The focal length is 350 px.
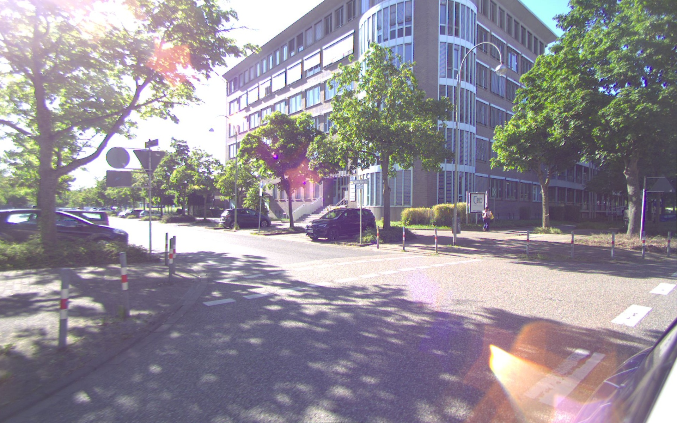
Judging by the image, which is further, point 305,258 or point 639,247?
point 639,247

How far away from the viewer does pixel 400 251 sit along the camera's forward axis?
13391 mm

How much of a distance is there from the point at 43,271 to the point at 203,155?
2988 cm

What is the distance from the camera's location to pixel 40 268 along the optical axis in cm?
814

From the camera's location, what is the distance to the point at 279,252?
39.7 ft

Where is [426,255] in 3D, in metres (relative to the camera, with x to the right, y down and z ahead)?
(3.25, 1.60, 12.25)

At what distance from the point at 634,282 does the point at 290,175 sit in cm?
1935

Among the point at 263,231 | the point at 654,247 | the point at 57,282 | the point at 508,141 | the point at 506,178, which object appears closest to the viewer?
the point at 57,282

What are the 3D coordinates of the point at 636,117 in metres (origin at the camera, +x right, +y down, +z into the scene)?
(12.25, -3.49, 14.19)

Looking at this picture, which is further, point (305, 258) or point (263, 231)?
point (263, 231)

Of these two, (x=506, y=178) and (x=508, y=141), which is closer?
(x=508, y=141)

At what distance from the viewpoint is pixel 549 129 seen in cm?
1939

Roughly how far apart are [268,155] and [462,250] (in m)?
14.8

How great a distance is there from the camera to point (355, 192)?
35.3m

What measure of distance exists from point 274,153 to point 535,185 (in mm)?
35326

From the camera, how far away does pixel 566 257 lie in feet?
38.2

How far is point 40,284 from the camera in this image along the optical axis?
257 inches

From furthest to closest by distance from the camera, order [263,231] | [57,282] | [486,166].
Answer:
[486,166], [263,231], [57,282]

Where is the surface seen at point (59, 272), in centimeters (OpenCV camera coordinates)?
(-609, 139, 776)

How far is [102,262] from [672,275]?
14.2 m

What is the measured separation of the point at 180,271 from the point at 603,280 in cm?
964

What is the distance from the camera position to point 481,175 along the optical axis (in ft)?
112

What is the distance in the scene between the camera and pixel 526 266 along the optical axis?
9.60m
